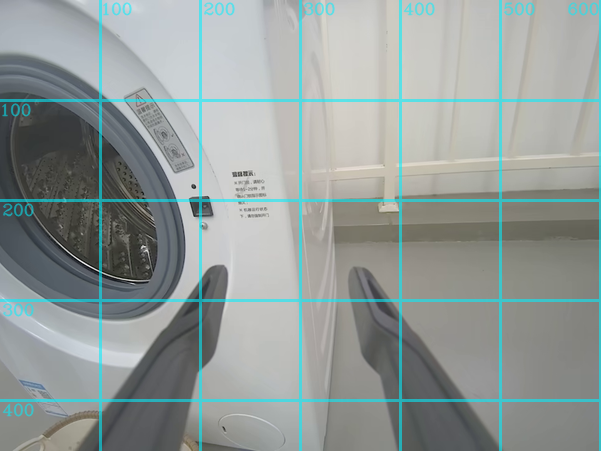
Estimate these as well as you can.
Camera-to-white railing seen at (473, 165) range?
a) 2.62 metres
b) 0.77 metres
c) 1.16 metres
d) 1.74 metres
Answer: c) 1.16 metres
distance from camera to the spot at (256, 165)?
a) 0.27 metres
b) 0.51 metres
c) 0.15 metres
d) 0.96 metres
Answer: a) 0.27 metres
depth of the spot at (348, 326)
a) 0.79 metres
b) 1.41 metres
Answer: a) 0.79 metres
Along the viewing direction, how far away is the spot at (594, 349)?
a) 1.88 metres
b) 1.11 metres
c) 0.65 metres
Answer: c) 0.65 metres
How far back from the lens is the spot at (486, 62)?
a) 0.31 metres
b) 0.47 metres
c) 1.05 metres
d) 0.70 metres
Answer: c) 1.05 metres
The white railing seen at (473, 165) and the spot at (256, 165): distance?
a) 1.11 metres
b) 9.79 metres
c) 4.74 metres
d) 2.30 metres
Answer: a) 1.11 metres
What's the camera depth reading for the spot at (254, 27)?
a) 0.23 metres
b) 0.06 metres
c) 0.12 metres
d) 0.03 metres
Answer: a) 0.23 metres
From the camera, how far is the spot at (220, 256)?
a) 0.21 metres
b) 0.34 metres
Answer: b) 0.34 metres
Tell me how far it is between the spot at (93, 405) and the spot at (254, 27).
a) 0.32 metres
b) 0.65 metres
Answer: b) 0.65 metres
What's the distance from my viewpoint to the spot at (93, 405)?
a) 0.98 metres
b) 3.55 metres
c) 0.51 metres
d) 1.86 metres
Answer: c) 0.51 metres
